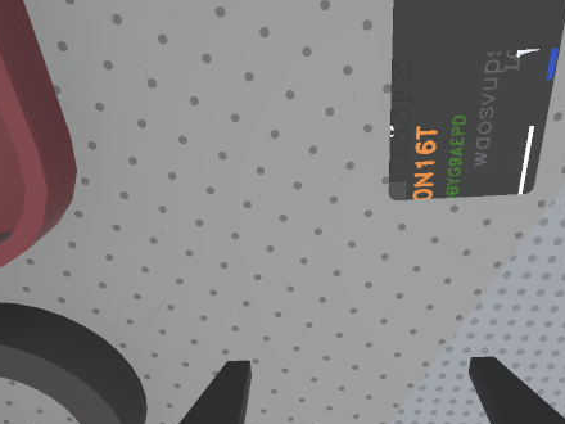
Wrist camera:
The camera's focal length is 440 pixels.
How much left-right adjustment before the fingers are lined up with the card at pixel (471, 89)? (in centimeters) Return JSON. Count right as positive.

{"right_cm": 4.4}

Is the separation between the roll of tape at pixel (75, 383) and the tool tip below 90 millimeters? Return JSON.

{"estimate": false}

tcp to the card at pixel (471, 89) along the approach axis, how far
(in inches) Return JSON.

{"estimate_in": 3.2}

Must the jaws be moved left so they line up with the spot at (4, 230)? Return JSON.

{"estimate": true}

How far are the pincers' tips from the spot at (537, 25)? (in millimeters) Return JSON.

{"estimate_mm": 121}

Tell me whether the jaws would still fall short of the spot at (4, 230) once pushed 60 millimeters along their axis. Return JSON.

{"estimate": true}

